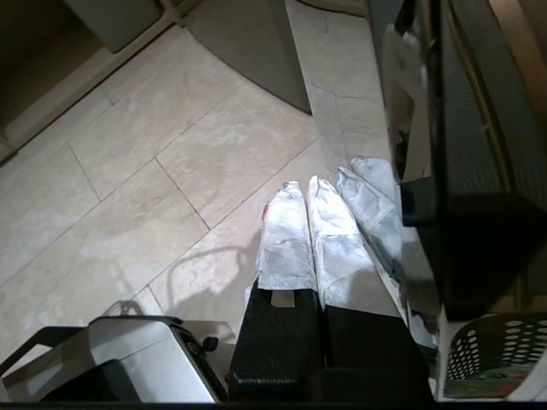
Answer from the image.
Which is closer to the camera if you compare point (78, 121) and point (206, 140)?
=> point (206, 140)
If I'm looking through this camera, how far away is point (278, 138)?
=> roughly 1007 mm
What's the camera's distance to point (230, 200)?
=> roughly 955 mm
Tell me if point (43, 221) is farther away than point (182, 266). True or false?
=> true
